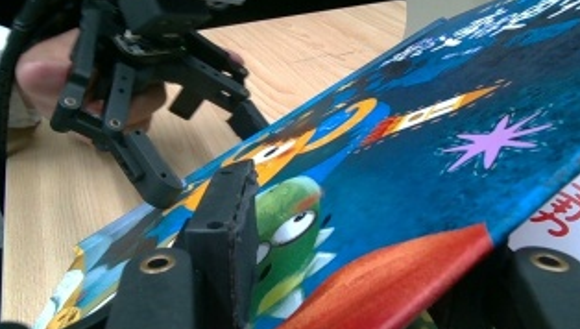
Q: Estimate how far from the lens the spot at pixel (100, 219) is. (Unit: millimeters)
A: ~271mm
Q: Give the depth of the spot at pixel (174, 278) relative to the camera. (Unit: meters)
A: ~0.065m
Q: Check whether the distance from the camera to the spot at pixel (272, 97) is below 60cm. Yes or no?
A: yes
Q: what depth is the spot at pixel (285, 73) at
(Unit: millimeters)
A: ~449mm
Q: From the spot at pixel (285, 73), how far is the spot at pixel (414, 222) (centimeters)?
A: ~38.9cm
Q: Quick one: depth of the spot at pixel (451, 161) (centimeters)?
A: ~9.0cm
